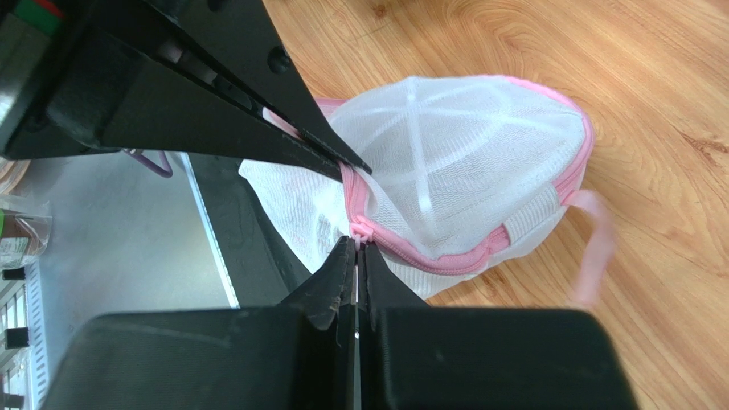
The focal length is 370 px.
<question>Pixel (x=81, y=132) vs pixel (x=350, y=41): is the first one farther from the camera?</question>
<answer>nope</answer>
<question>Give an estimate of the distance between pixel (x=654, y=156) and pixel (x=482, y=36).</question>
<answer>roughly 0.145 m</answer>
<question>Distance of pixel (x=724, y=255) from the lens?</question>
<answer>roughly 0.192 m</answer>
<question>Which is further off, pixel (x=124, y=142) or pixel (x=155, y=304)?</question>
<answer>pixel (x=155, y=304)</answer>
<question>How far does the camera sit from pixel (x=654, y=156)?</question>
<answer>roughly 0.214 m</answer>
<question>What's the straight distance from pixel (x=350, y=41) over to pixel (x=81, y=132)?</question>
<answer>roughly 0.310 m</answer>
